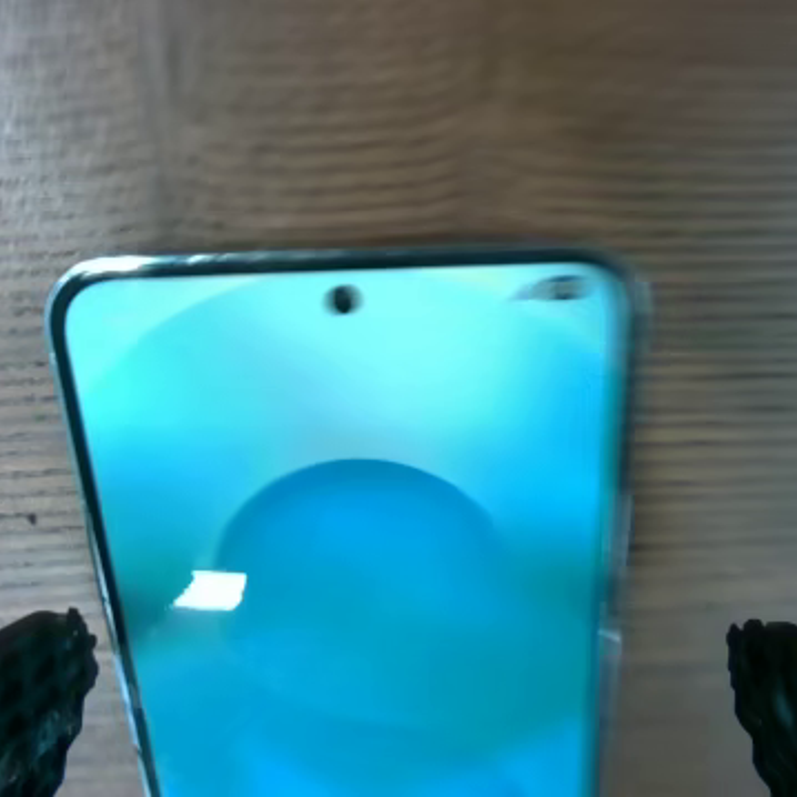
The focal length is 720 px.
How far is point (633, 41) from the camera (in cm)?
8.4
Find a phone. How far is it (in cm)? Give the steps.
Position in the image: (345, 409)
Opposite edges: (89, 522), (627, 522)
Size in the image = 627 - 89 = 538 px
Actual size ≈ 7.6 cm
Depth = focal length × actual size / size in the image = 720 × 7.6 / 538 = 10.2 cm
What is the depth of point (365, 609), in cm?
10.2
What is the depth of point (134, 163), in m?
0.09
